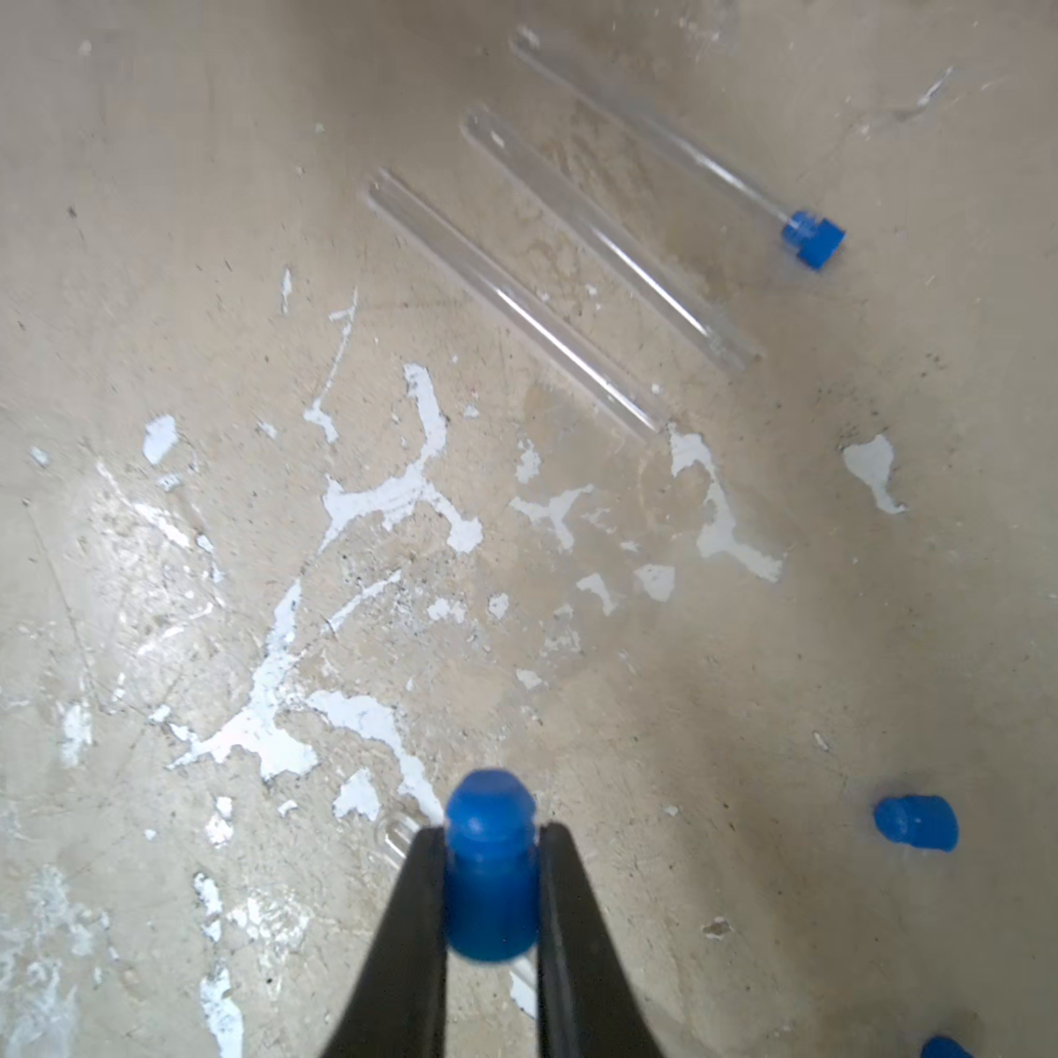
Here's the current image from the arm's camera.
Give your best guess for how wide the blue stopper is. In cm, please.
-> 1.3 centimeters
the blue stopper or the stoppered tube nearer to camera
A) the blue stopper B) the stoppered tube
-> A
